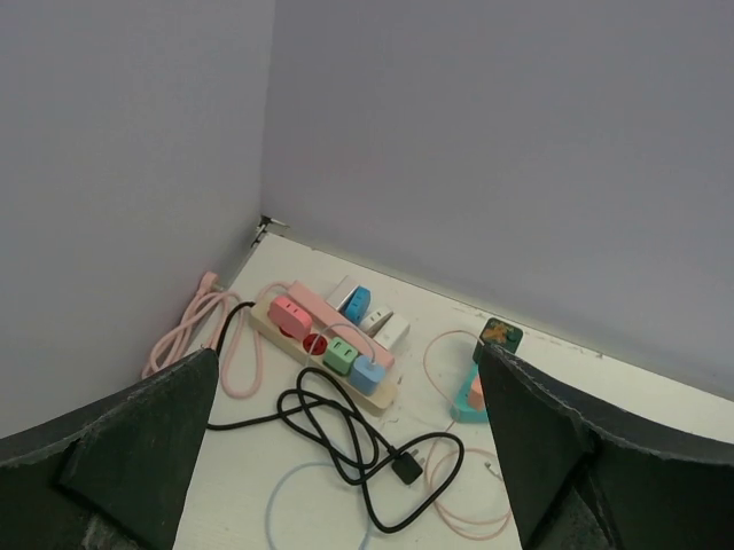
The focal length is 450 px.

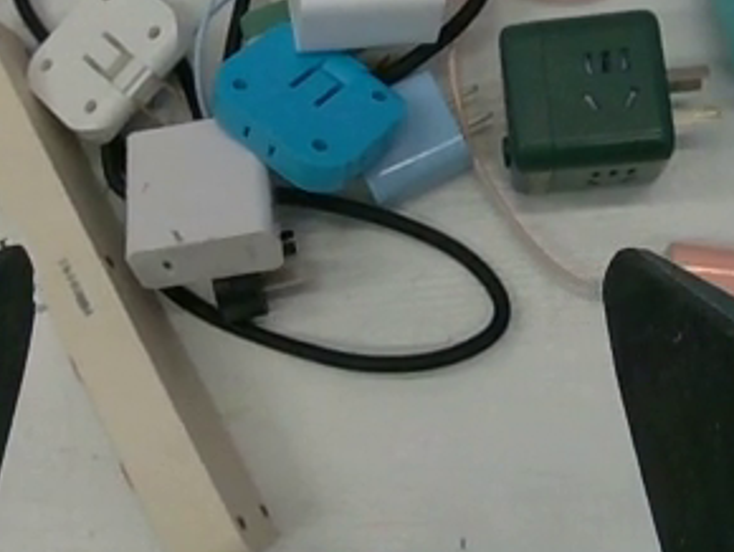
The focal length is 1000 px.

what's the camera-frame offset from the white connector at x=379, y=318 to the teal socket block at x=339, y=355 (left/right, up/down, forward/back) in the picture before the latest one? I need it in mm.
53 millimetres left, 45 millimetres down, 65 millimetres back
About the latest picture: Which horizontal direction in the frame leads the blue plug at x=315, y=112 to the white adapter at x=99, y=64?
left
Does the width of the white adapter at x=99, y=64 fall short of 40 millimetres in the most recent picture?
nope
